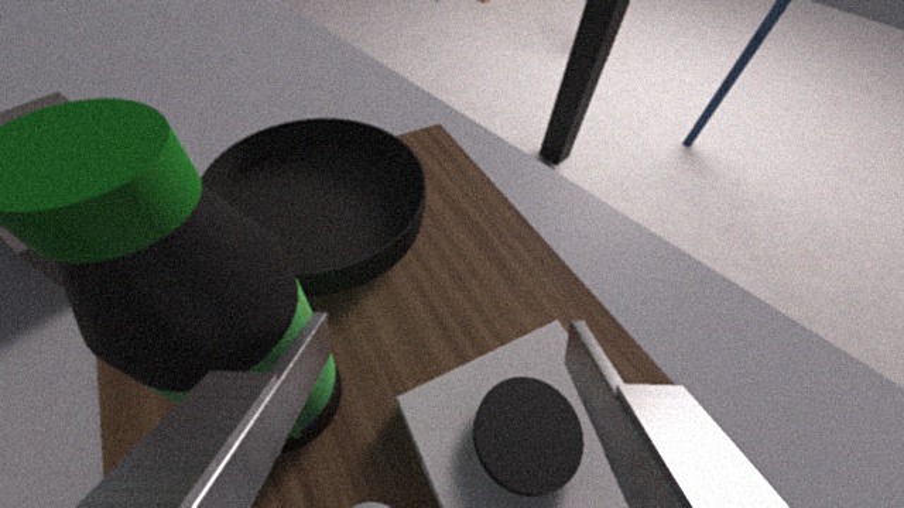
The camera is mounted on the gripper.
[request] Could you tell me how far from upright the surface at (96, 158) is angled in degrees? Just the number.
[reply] 90
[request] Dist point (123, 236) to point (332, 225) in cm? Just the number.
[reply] 17.3
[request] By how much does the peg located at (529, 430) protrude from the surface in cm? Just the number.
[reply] 0.8
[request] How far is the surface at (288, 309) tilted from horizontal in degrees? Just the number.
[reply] 90
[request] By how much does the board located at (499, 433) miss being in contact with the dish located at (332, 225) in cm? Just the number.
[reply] 6.8
